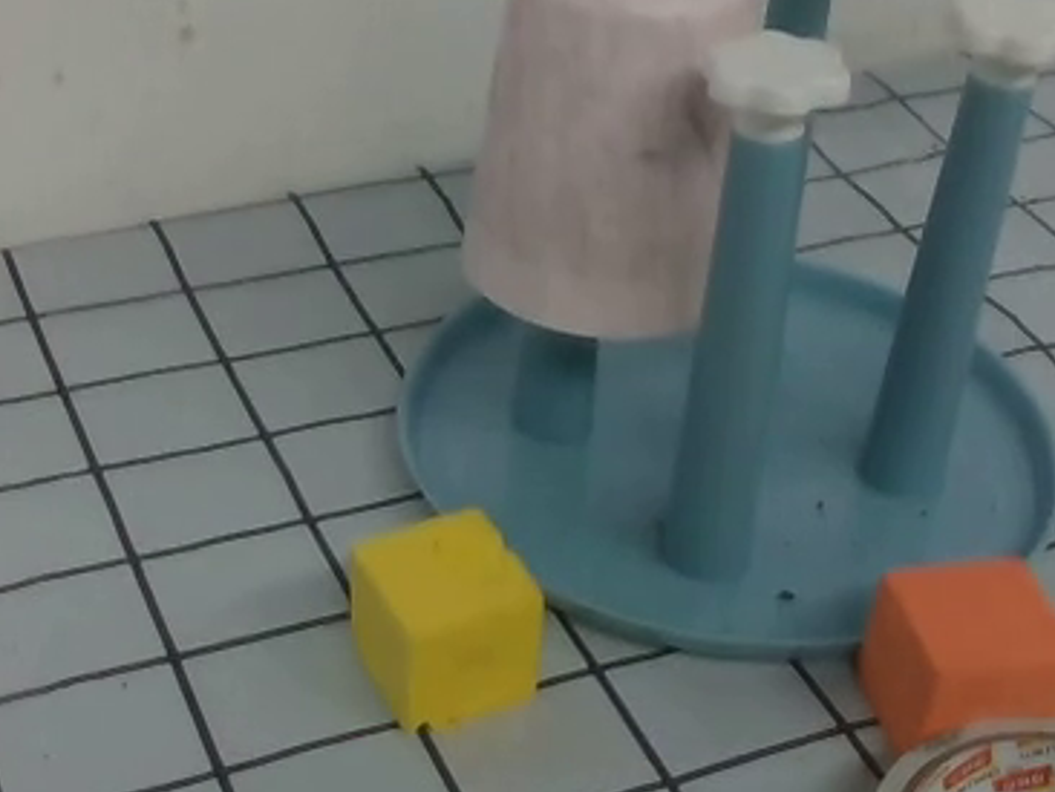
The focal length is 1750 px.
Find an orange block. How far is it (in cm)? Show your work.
Location: (969, 643)
Edges: (949, 567), (983, 718)
Size in the image = sqrt((983 - 949)^2 + (718 - 567)^2) = 155 px
Physical size ≈ 3.8 cm
Distance from the camera = focal length * physical size / size in the image = 1750 * 3.8 / 155 = 42.9 cm
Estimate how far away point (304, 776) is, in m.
0.404
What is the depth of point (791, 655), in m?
0.436
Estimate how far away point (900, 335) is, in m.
0.474
